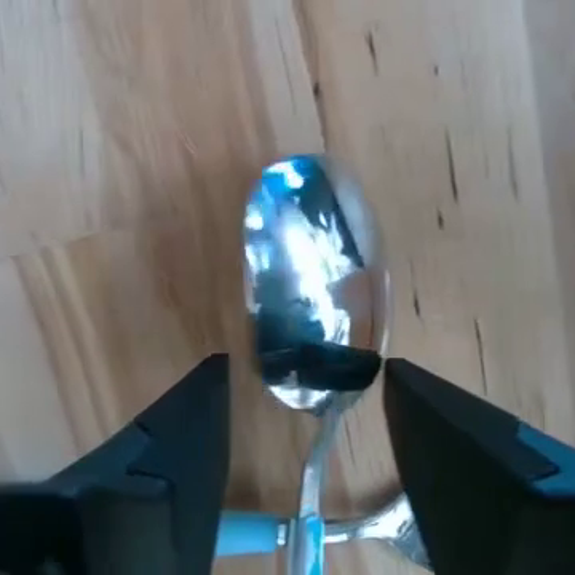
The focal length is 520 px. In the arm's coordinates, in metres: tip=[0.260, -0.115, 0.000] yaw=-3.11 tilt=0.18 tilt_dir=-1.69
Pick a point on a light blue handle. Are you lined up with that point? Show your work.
Light blue handle: pixel (249, 529)
Going straight down, the gripper lands at: (322, 375)
Gap right in the picture ≈ -0.015 m
Gap up in the picture ≈ -0.040 m
Picture right, in the arm's axes = (cos(yaw), sin(yaw)) = (cos(-3.11), sin(-3.11)) = (-1.000, -0.032)
Picture up, in the arm's axes = (-sin(yaw), cos(yaw)) = (0.032, -1.000)
Move = gap right × picture right + gap up × picture up = -0.015 × (-1.000, -0.032) + (-0.040) × (0.032, -1.000) = (0.014, 0.040) m
Goal = tip + move = (0.260, -0.115) + (0.014, 0.040) = (0.274, -0.075) m
Distance to move = √(0.014² + 0.040²) = 0.042 m
Lined up (within 0.02 m)? 0.042 ≥ 0.02, so no
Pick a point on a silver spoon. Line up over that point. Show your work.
Silver spoon: pixel (317, 278)
Going straight down, the gripper lands at: (322, 375)
Gap right in the picture ≈ -0.003 m
Gap up in the picture ≈ 0.022 m
Picture right, in the arm's axes = (cos(yaw), sin(yaw)) = (cos(-3.11), sin(-3.11)) = (-1.000, -0.032)
Picture up, in the arm's axes = (-sin(yaw), cos(yaw)) = (0.032, -1.000)
Move = gap right × picture right + gap up × picture up = -0.003 × (-1.000, -0.032) + 0.022 × (0.032, -1.000) = (0.004, -0.022) m
Goal = tip + move = (0.260, -0.115) + (0.004, -0.022) = (0.264, -0.137) m
Distance to move = √(0.004² + (-0.022)²) = 0.022 m
Already lined up (within 0.02 m)? 0.022 ≥ 0.02, so no
